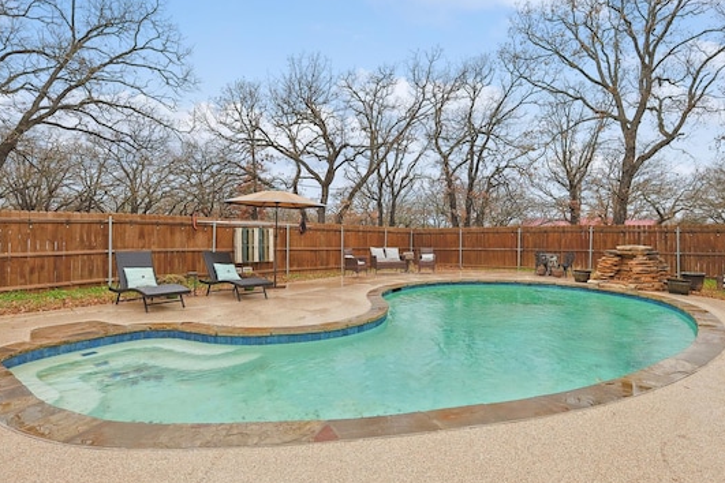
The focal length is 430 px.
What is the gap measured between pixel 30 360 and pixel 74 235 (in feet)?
14.8

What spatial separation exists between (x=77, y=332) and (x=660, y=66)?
711 inches

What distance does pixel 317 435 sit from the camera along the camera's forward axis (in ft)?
8.34

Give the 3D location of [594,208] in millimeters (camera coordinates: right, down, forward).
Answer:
(12436, -1808, 22431)

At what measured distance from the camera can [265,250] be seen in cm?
1109

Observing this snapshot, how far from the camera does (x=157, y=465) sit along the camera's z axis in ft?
7.37

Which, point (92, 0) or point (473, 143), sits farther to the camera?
point (473, 143)

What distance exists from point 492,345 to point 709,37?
14.9 m

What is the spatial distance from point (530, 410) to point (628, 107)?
56.9 feet

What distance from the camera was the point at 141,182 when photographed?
1992cm

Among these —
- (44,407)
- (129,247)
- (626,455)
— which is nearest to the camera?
(626,455)

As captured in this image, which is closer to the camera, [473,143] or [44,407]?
[44,407]

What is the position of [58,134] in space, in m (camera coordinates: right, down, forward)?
(-11.46, -4.08, 16.83)

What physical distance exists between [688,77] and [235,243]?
15.8 meters

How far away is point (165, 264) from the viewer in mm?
9597

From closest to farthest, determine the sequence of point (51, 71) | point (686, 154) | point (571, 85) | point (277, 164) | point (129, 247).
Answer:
point (129, 247)
point (51, 71)
point (686, 154)
point (571, 85)
point (277, 164)

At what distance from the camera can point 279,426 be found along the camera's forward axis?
2724 millimetres

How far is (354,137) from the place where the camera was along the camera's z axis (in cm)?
2126

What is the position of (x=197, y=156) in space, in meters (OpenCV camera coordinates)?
(-7.68, -4.03, 20.53)

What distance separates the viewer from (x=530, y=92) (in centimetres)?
1978

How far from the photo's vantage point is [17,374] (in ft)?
13.9

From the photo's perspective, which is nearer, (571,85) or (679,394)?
(679,394)

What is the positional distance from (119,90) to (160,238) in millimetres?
5990
